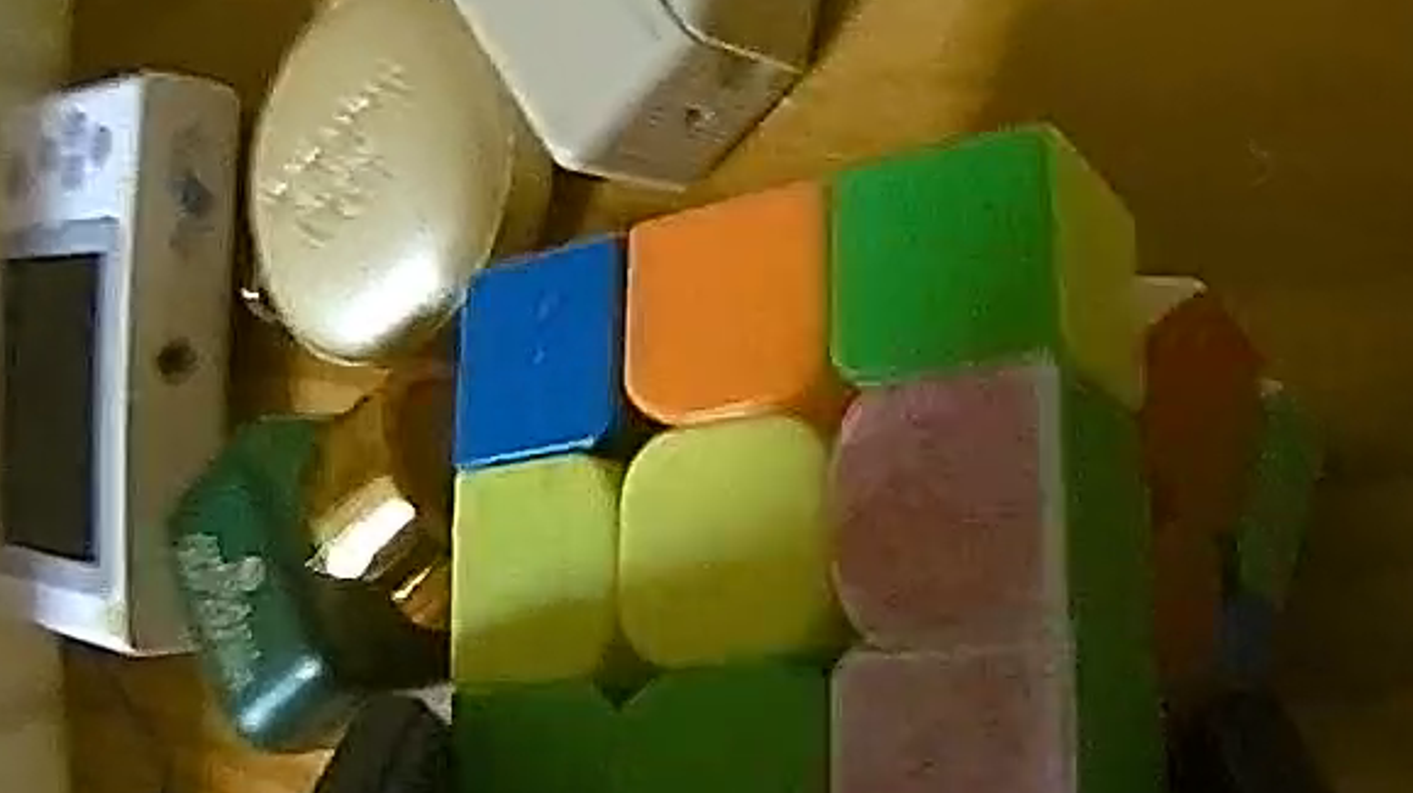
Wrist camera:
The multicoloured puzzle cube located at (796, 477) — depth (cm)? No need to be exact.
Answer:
11
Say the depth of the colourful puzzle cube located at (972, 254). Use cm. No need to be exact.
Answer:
10
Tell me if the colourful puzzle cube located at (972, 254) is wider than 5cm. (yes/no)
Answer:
No
